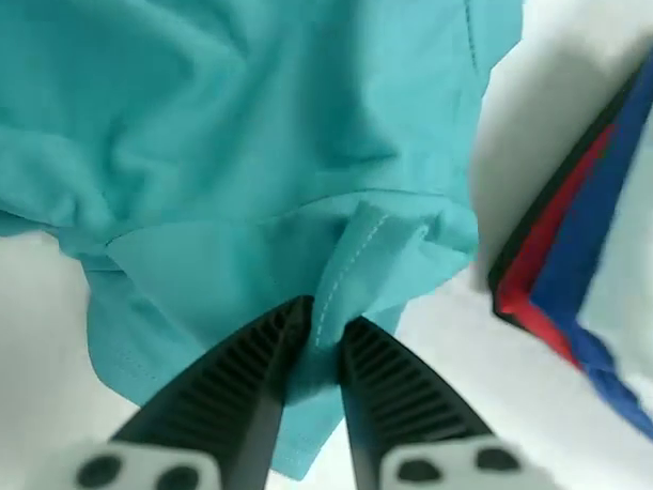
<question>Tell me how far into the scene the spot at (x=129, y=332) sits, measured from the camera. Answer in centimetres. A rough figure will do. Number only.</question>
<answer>20</answer>
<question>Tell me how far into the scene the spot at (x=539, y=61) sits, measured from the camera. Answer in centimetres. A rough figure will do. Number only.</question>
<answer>20</answer>
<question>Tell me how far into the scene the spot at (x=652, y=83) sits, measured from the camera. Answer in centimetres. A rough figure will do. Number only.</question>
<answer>17</answer>
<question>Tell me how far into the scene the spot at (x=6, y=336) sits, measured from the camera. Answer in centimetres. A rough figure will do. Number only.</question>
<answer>21</answer>
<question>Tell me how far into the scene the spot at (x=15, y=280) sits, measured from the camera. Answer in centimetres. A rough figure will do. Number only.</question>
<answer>21</answer>
